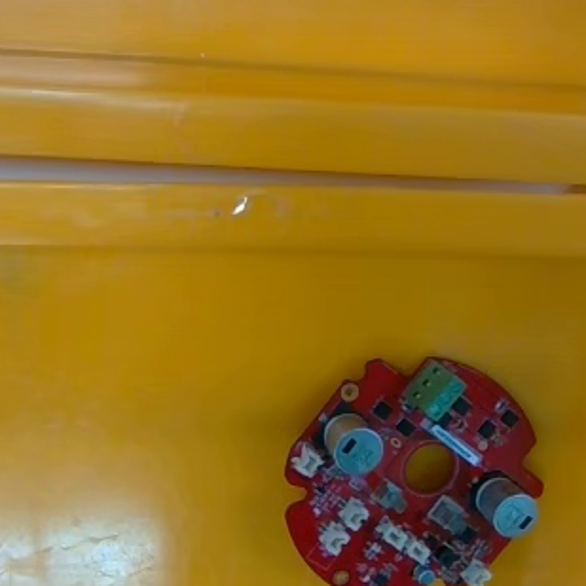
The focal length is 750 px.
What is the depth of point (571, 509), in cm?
27.4
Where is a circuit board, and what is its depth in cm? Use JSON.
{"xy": [363, 512], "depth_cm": 25.5}
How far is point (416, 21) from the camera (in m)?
0.211
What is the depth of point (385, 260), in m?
0.237
